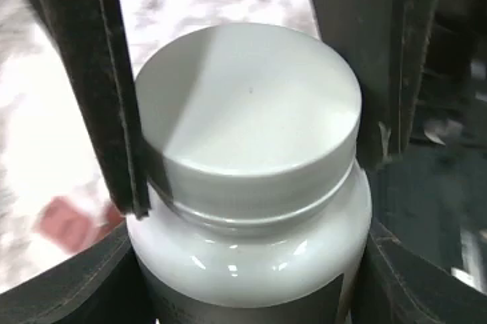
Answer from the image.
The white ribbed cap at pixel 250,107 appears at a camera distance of 9 cm.
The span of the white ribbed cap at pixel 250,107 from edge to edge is 3 cm.
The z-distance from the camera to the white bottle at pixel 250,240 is 9 cm.
